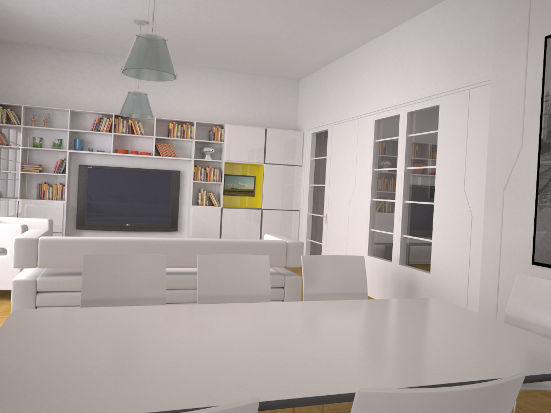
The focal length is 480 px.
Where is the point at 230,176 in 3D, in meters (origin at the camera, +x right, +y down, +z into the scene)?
(-0.82, -0.37, 8.75)

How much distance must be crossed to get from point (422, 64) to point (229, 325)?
14.3 ft

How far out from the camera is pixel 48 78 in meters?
7.83

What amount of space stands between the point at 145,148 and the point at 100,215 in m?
1.37

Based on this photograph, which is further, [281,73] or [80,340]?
[281,73]

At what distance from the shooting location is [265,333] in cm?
210

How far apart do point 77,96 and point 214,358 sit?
24.0 ft

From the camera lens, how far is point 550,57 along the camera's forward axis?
3.65 meters

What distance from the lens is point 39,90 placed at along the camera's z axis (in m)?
7.80

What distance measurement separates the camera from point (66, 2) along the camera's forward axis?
5.77 m

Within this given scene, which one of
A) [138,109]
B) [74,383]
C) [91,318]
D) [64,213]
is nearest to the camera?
[74,383]

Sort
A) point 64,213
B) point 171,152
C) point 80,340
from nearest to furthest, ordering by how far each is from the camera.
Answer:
point 80,340, point 64,213, point 171,152

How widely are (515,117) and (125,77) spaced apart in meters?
6.39

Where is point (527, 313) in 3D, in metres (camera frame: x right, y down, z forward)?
(1.42, 0.66, 2.68)

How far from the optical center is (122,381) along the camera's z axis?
152 cm

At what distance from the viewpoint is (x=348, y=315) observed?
8.15ft

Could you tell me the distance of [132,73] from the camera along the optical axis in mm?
4048

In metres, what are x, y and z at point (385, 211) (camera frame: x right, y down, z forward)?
(1.43, 0.20, 6.18)

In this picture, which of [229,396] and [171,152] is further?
[171,152]

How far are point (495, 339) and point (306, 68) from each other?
265 inches

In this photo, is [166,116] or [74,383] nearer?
[74,383]

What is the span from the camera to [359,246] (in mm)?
6709

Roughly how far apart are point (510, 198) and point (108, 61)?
6745 mm
